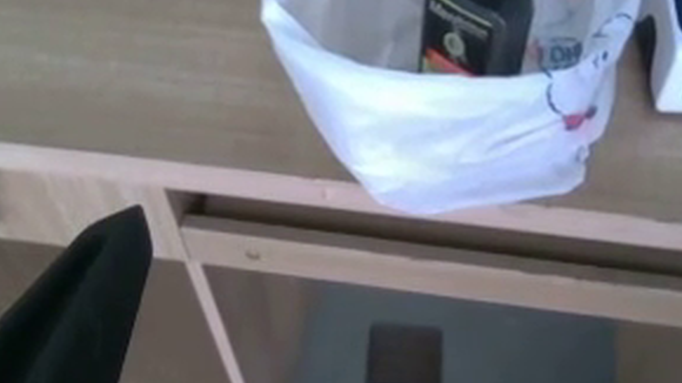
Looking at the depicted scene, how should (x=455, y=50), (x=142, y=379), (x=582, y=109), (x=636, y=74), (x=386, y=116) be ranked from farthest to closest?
(x=142, y=379), (x=636, y=74), (x=455, y=50), (x=582, y=109), (x=386, y=116)

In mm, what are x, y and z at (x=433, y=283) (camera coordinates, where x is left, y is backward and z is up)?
(-72, -607, -74)

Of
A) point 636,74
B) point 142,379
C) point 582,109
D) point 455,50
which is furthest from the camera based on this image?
point 142,379

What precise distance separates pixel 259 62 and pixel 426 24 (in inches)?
5.32

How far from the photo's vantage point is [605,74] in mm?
461

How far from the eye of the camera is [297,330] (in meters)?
1.15

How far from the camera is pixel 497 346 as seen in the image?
119.4 cm

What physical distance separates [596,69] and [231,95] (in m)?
0.24

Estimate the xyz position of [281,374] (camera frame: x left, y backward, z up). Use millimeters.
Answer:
(85, -1068, -257)

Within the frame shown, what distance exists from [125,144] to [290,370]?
2.255ft

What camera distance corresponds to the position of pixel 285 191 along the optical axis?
20.38 inches

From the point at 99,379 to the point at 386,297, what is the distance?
3.841 ft

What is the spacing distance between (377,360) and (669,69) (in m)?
0.77

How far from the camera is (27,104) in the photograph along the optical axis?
550 millimetres

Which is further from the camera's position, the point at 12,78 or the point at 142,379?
the point at 142,379

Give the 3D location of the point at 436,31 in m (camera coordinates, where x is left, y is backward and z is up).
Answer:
(-0.058, -0.495, 0.097)

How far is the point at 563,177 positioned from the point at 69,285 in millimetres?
410

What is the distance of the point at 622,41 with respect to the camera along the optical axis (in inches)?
18.59

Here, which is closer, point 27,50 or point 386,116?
point 386,116

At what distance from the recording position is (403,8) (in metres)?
0.60

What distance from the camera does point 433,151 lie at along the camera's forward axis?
1.407 ft

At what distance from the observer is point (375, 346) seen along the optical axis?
1.20 m

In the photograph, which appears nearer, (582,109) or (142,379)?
(582,109)
